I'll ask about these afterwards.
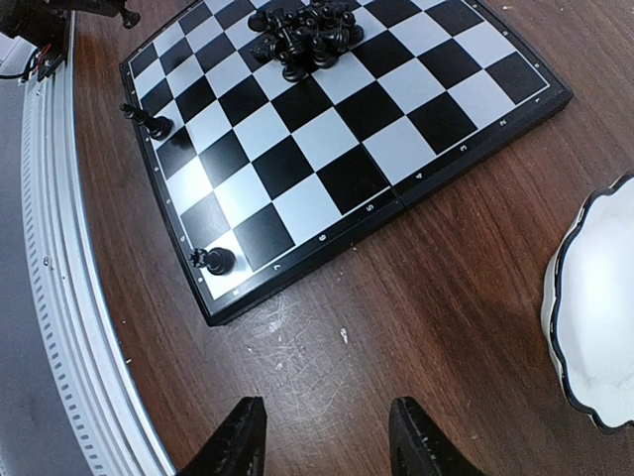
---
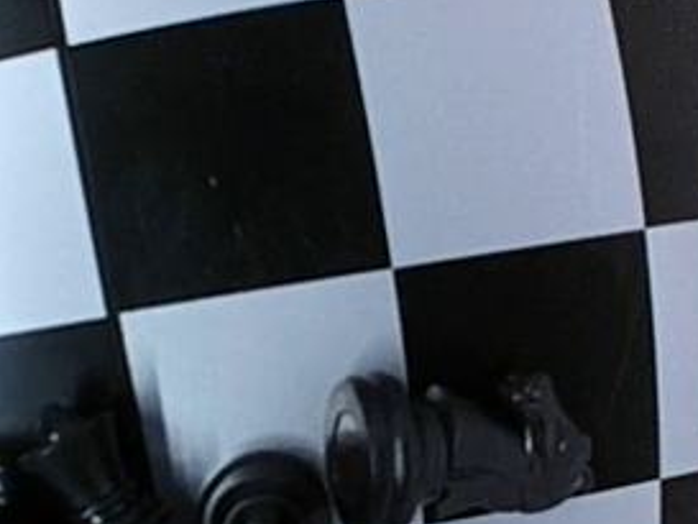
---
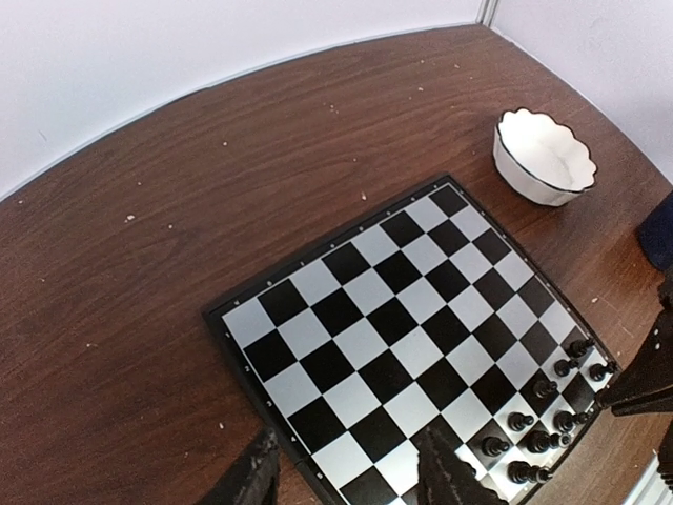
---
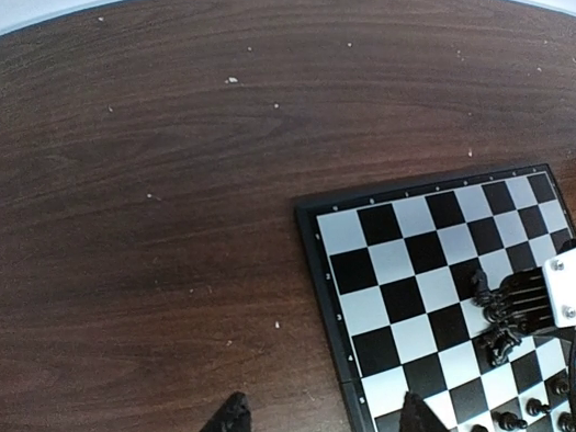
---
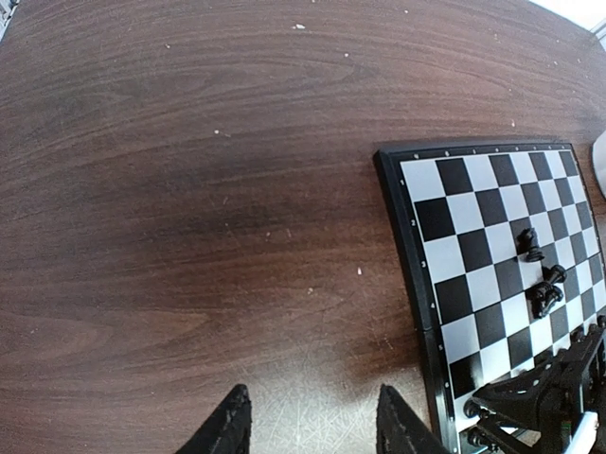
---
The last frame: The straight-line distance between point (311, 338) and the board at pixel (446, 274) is 11.1 cm.
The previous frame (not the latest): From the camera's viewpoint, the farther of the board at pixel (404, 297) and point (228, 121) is point (228, 121).
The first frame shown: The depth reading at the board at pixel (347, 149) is 19.4 cm.
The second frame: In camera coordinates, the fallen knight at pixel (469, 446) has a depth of 9.0 cm.
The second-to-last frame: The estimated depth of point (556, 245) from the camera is 29.3 cm.
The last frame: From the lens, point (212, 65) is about 24.2 cm away.
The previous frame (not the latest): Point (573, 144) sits 36.1 cm from the camera.
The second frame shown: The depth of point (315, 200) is 9.7 cm.
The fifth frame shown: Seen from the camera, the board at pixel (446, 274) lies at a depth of 22.7 cm.
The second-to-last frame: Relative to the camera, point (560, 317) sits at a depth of 14.2 cm.
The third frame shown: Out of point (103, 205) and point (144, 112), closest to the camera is point (103, 205).
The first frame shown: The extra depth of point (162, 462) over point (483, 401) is 4.7 cm.
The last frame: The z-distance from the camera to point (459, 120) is 27.8 cm.
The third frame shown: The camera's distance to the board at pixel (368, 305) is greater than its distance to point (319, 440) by 5.1 cm.
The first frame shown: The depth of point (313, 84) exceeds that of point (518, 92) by 3.5 cm.
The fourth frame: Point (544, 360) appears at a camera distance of 25.3 cm.
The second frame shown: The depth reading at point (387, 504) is 8.5 cm.
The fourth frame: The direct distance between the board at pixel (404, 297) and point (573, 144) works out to 32.2 cm.
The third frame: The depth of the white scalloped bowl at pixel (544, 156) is 40.0 cm.
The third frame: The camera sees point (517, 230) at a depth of 34.8 cm.
